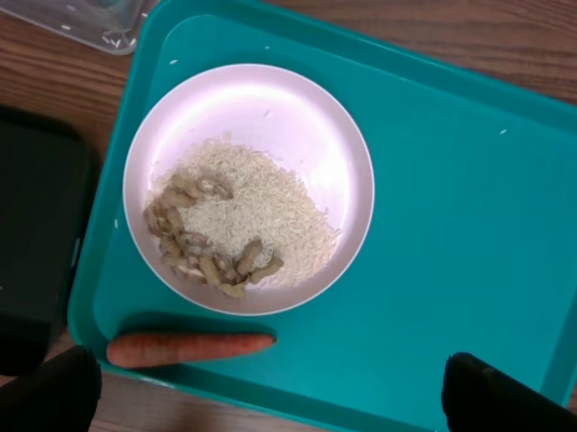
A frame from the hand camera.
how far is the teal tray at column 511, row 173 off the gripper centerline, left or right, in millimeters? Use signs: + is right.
194
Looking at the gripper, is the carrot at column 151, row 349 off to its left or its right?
left
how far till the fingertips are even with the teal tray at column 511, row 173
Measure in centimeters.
24.2
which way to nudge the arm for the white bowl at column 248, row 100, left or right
left
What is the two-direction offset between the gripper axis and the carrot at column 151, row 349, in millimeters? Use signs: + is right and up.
[-90, -142]
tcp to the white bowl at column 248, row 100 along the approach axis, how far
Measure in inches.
9.7
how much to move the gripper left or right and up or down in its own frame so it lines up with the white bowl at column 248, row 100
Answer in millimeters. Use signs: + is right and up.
[-18, 22]
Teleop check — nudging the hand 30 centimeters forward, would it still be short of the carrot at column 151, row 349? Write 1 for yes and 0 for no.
0
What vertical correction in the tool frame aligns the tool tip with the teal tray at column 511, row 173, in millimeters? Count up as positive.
-34
